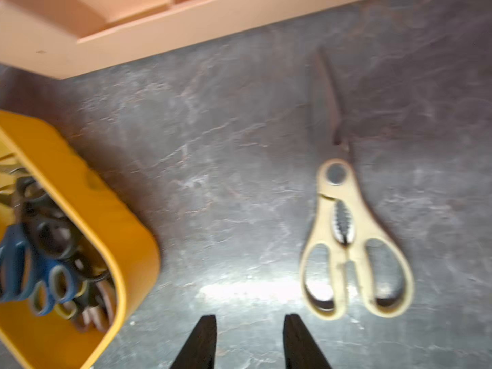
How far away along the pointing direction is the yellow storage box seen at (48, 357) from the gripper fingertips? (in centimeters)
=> ~7.3 centimeters
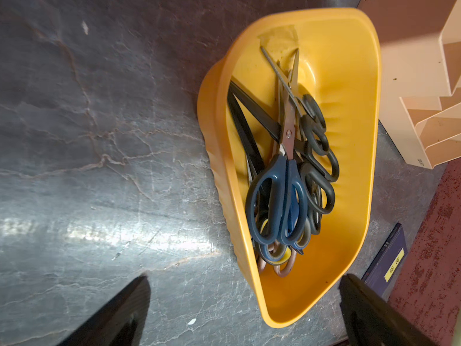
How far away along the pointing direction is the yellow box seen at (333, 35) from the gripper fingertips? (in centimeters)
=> ~12.5 centimeters
